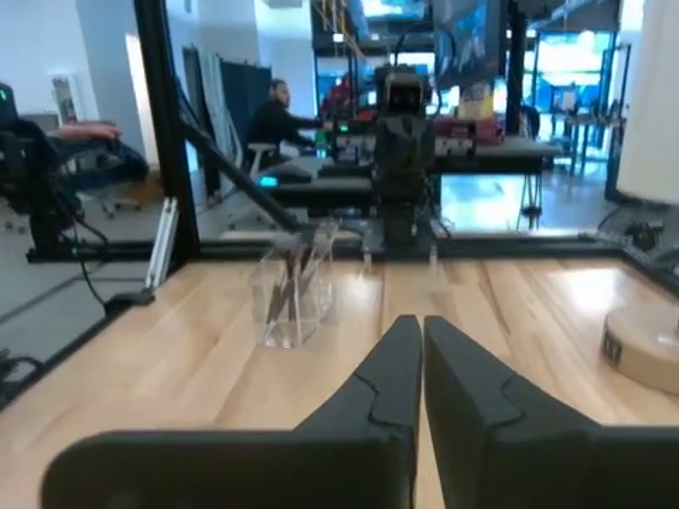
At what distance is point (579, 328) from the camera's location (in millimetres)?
519

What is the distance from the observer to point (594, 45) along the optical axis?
4.524 m

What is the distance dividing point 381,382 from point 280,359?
44.0 centimetres

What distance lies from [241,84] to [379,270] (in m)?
4.967

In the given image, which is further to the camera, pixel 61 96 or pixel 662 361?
pixel 61 96

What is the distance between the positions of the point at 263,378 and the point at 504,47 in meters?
0.842

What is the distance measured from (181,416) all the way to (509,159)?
2.975 feet

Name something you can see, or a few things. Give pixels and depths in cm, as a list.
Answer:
- container [294, 291]: 50.6 cm

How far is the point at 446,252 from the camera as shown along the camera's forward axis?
77.5cm

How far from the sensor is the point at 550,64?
15.225ft

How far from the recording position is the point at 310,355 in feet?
1.644

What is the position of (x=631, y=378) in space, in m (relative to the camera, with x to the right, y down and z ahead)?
(0.282, 0.120, 0.418)

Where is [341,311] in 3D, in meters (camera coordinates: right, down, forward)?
(0.004, 0.075, 0.599)

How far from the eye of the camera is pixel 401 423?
5.9 cm

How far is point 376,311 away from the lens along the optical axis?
0.593 m

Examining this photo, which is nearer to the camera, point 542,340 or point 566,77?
point 542,340

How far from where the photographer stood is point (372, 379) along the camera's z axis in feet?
0.236

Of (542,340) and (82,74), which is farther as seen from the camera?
(82,74)
